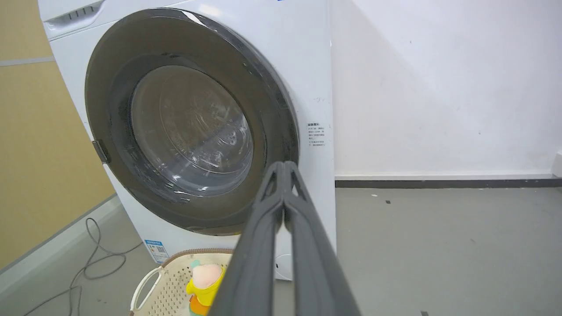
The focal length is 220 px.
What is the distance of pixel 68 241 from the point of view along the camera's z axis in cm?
95.1

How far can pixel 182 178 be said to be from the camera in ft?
1.874

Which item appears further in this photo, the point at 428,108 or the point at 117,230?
the point at 117,230

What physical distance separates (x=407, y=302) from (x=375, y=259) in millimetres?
142

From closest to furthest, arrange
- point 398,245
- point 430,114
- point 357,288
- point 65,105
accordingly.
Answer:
point 357,288 → point 398,245 → point 430,114 → point 65,105

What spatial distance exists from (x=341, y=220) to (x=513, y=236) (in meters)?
0.550

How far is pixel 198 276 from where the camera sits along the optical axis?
543mm

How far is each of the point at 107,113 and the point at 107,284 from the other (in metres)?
0.640

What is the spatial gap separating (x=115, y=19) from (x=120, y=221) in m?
1.001

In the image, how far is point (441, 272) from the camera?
60.4 cm

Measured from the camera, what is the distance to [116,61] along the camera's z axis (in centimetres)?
39.8

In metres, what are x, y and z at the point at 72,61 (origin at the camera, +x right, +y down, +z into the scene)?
(-0.462, -0.216, 0.461)

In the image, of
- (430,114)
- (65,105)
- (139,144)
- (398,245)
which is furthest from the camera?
(65,105)

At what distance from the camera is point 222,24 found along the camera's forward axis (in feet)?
1.188

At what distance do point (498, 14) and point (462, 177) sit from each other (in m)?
0.595

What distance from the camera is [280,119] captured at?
0.369 m

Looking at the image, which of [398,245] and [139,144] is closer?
[139,144]

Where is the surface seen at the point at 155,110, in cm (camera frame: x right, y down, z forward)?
(-29.2, -11.2, 50.7)

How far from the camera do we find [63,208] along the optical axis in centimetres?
93.6

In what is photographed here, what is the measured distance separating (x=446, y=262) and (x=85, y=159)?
4.992 ft

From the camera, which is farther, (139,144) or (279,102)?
(139,144)

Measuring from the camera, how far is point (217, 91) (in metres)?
0.436

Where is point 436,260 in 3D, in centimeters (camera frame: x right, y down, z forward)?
(47.8, 31.2, 64.0)
